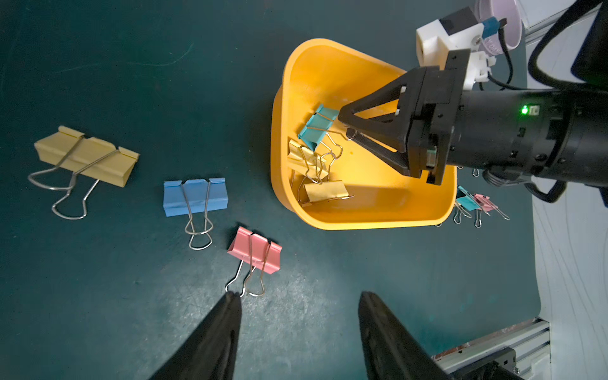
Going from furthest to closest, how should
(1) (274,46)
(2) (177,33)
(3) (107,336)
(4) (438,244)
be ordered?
1. (4) (438,244)
2. (1) (274,46)
3. (2) (177,33)
4. (3) (107,336)

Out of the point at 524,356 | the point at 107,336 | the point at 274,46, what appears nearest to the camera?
the point at 107,336

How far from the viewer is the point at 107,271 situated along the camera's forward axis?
169 mm

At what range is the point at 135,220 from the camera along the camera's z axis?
17.8 cm

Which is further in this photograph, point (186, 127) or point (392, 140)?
point (186, 127)

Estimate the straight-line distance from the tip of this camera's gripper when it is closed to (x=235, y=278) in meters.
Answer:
0.14

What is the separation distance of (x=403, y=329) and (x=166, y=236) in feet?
0.63

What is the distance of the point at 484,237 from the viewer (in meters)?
0.41

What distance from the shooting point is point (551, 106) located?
13.4 cm

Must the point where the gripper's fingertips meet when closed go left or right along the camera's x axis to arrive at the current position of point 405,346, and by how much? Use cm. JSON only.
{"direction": "right", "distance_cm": 3.1}

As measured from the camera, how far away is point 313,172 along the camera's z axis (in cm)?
24.3

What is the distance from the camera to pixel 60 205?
159 mm

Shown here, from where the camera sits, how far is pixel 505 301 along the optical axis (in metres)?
0.43

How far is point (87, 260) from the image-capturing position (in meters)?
0.16

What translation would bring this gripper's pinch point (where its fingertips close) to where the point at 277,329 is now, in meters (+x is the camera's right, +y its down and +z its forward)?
(-0.025, 0.094, 0.131)

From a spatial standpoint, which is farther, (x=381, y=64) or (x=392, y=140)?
(x=381, y=64)

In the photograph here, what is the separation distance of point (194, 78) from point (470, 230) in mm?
492

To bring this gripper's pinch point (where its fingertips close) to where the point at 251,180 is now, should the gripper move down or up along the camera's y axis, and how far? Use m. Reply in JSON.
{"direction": "up", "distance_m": 0.054}

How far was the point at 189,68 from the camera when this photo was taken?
202 mm

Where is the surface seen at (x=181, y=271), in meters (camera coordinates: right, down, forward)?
(-0.107, 0.074, 0.191)

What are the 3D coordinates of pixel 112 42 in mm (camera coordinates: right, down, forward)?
(-158, -111, 177)

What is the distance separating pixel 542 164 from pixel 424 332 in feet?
0.97

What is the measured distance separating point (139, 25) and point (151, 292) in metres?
0.22

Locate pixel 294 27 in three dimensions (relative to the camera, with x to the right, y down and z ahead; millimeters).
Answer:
(-8, -175, 254)

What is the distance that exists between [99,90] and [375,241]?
0.33 meters

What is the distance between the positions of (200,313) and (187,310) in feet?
0.04

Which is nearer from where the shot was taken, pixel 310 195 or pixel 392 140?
pixel 392 140
